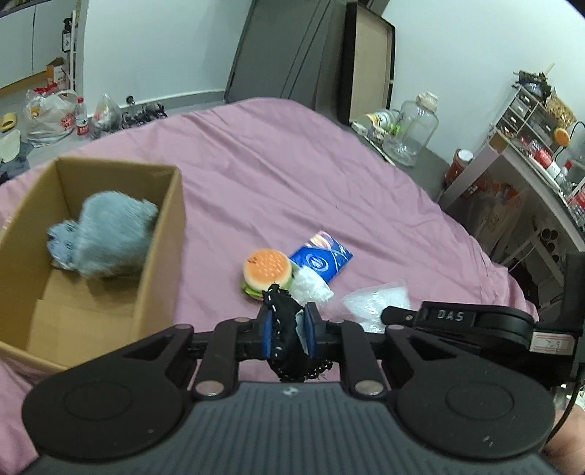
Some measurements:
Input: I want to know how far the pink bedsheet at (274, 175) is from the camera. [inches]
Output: The depth is 16.1 inches.
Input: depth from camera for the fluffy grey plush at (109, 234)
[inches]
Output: It's roughly 7.0 inches from the lens.
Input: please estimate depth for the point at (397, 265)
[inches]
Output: 14.5 inches from the camera.
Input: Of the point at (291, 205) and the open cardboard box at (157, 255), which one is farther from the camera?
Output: The point at (291, 205) is farther.
